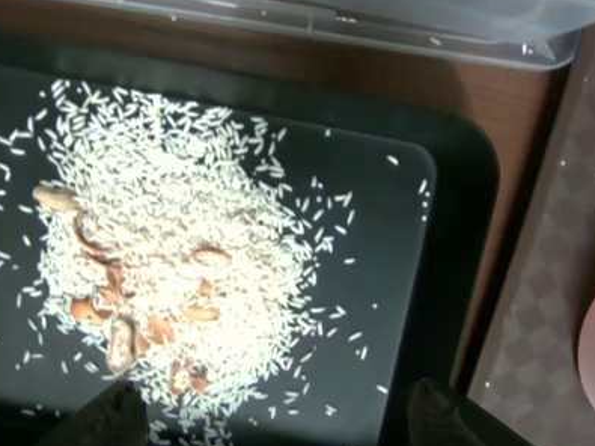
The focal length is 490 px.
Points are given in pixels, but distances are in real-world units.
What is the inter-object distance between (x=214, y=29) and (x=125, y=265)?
0.11 meters

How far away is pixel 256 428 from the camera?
23.6 centimetres

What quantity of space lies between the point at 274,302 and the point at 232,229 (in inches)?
1.54

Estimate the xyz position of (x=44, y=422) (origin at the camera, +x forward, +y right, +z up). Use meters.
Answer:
(0.228, -0.123, -0.097)

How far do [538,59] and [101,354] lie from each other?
0.791ft

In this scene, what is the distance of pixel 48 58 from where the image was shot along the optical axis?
0.666 feet

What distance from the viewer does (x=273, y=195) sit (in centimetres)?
22.4

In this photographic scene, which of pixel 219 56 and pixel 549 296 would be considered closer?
pixel 219 56

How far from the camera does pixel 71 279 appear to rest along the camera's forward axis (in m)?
0.22

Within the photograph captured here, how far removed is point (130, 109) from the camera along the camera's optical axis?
0.707ft

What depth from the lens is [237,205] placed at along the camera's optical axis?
0.729 ft

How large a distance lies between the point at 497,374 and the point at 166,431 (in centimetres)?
16.4

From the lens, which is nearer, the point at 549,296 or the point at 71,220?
the point at 71,220

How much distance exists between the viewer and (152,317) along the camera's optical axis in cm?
22.3

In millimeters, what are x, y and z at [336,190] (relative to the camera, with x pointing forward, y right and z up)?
(226, 18, 15)

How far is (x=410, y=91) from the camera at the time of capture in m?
0.23

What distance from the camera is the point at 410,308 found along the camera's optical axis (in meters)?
0.23

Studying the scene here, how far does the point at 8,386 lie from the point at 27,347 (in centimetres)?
2.3

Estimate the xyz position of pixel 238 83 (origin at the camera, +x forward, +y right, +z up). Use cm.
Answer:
(19.8, -2.4, 5.6)

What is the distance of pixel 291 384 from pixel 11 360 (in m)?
0.14

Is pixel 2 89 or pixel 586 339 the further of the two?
pixel 586 339
